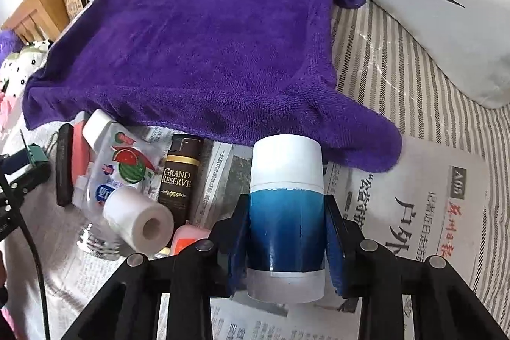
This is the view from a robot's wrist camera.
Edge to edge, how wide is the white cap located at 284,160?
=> 33 mm
